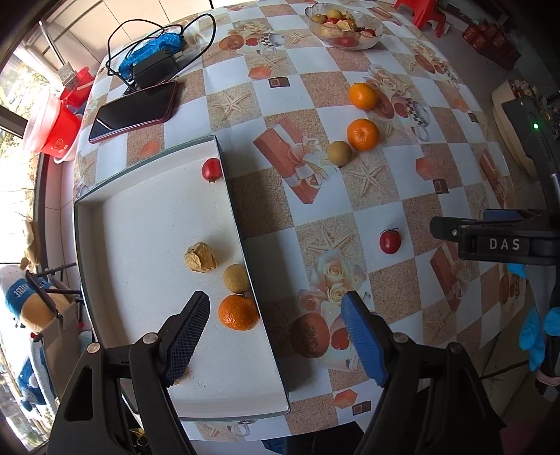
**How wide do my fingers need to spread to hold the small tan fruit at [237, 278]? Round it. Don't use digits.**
Two centimetres.

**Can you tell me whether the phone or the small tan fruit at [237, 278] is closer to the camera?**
The small tan fruit.

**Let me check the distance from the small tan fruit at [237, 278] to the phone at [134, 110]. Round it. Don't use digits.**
Twenty-eight centimetres.

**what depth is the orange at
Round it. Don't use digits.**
Seventeen centimetres.

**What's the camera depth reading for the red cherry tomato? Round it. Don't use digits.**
Twenty centimetres.

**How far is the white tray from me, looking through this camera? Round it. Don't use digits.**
Eighteen centimetres.

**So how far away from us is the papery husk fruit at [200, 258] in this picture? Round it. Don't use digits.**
Eighteen centimetres.

